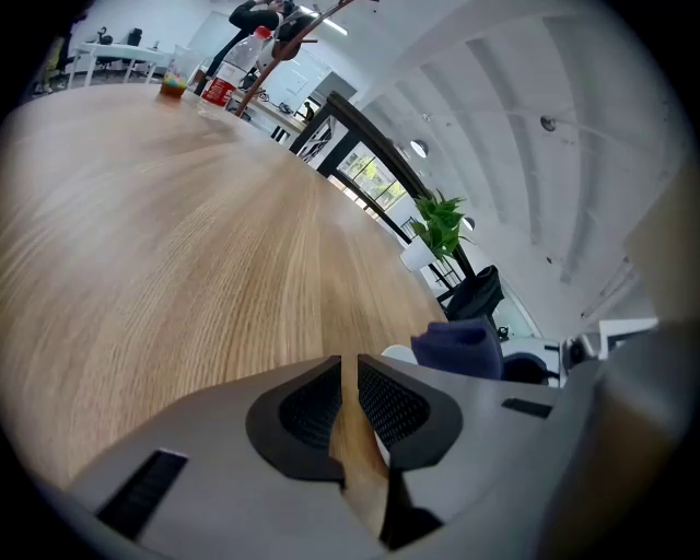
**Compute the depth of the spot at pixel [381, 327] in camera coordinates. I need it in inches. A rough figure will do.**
8in, roughly.

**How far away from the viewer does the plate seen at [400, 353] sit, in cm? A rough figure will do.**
Maybe 18cm.

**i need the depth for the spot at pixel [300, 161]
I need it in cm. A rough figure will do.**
I'd say 43cm.

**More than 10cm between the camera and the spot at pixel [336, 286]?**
Yes.

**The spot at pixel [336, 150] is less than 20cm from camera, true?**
No.

